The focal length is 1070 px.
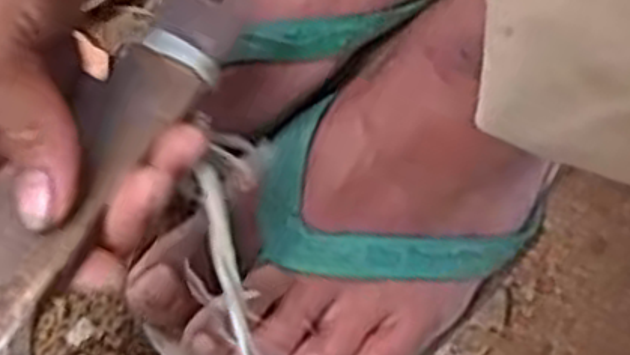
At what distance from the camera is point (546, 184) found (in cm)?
48.6

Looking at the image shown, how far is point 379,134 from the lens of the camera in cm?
42.9

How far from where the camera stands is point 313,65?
1.439 feet

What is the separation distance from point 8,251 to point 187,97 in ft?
0.265

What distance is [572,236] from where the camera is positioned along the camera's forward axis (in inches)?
19.35

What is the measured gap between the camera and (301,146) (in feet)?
1.398

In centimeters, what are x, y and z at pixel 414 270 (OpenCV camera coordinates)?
(3.9, 3.7, 43.5)

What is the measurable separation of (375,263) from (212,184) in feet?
0.372

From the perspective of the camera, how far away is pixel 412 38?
0.438 meters

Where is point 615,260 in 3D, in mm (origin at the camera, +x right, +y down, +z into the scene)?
(129, 36, 486)

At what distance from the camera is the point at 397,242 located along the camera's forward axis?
1.423 ft

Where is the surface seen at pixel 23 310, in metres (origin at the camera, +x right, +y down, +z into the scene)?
(-0.082, 0.038, 0.293)

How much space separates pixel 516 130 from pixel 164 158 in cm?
11.2

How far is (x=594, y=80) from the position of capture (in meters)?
0.239

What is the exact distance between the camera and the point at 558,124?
0.263 metres

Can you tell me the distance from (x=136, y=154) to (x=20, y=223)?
44mm

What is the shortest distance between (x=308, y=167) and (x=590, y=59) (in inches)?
7.92

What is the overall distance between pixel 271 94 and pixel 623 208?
0.174 meters
